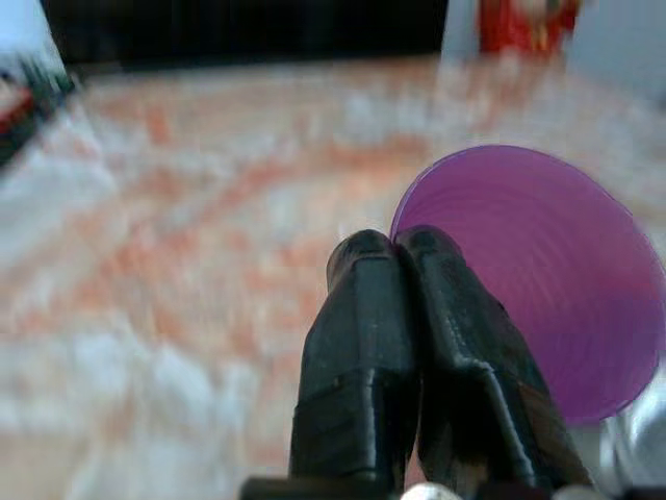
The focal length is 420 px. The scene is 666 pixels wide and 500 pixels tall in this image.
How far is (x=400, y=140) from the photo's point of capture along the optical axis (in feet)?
1.744

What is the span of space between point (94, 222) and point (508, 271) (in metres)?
0.373

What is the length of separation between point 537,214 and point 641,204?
371 mm

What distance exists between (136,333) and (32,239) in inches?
6.73

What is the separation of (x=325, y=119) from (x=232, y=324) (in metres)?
0.384

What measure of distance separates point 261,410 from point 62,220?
0.944 feet

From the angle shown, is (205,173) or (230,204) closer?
(230,204)

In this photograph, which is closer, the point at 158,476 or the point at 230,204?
the point at 158,476

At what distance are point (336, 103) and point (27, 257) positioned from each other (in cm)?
45.4

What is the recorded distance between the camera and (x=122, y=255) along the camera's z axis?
34.6cm

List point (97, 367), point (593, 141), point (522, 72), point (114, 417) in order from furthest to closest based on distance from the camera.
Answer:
point (522, 72)
point (593, 141)
point (97, 367)
point (114, 417)

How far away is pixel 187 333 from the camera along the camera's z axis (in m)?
0.281

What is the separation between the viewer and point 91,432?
0.227m

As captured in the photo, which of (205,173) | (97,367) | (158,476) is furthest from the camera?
(205,173)

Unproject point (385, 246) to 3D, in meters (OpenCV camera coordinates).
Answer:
(0.010, -0.001, 0.086)

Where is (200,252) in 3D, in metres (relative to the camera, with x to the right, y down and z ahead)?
(-0.114, 0.003, 0.350)

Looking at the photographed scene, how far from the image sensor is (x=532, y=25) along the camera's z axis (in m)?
1.140

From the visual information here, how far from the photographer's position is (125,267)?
0.335 metres

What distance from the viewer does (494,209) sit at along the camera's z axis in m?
0.139

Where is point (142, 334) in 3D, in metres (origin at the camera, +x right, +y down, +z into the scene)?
(-0.131, 0.057, 0.280)

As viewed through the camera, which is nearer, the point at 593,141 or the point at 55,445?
the point at 55,445

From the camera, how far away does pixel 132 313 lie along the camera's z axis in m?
0.296

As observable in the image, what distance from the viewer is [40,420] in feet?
0.762
